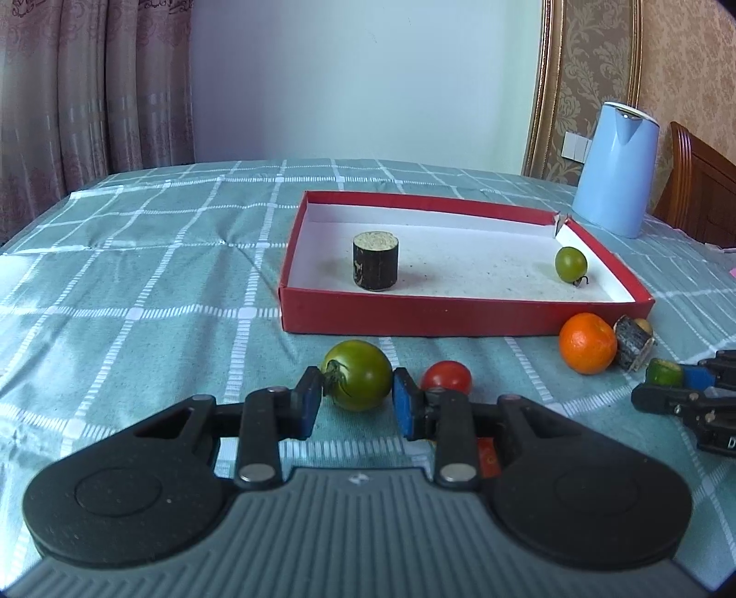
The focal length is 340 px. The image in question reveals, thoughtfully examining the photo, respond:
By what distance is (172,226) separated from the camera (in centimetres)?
34.2

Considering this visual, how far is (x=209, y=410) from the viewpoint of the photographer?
8.6cm

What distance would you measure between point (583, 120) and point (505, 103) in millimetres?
280

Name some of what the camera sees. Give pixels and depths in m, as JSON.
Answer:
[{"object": "large green tomato", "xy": [359, 373], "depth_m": 0.147}, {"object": "small green tomato", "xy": [571, 263], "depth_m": 0.288}, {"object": "red cherry tomato", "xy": [446, 376], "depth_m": 0.169}, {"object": "red box", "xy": [414, 318], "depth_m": 0.214}, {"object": "dark cut cylinder", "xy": [375, 260], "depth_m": 0.247}]

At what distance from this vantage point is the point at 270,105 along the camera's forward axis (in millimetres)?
1072

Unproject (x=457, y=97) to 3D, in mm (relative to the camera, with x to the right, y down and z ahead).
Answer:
(333, -655, 987)

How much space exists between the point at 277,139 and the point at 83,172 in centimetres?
70.1

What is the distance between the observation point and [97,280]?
0.24 metres

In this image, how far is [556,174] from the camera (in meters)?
0.97

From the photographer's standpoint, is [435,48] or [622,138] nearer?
[622,138]

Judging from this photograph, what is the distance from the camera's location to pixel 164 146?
104.0 centimetres

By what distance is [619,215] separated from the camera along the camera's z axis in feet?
1.52

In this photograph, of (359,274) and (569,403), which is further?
(359,274)

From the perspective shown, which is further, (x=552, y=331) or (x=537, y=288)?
(x=537, y=288)

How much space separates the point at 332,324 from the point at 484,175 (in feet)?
1.96

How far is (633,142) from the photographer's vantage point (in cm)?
39.9

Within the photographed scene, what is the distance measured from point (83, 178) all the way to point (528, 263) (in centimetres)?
97.1

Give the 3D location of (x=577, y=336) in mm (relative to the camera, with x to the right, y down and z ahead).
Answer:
(147, 30, 195)
